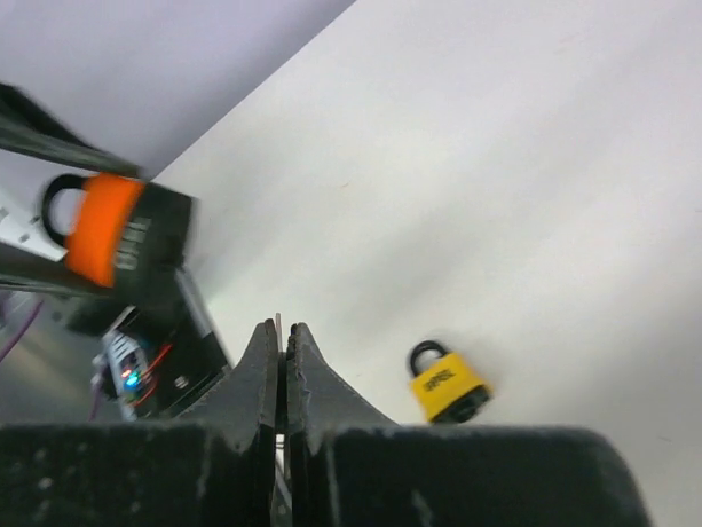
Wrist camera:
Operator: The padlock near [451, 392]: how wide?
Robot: around 1.7 inches
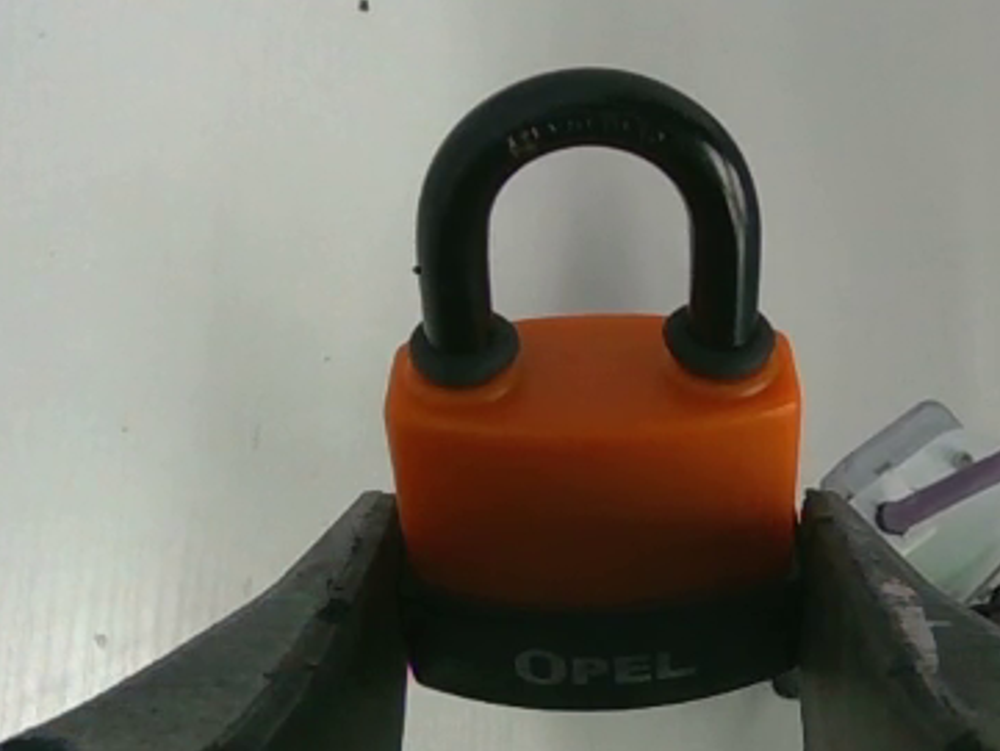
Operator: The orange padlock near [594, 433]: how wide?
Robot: around 1.6 inches
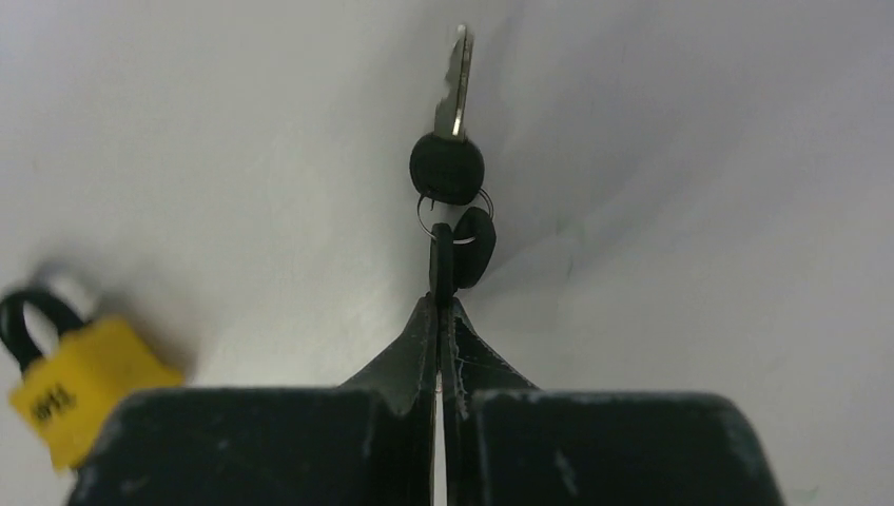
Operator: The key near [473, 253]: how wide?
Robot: around 0.5 inches
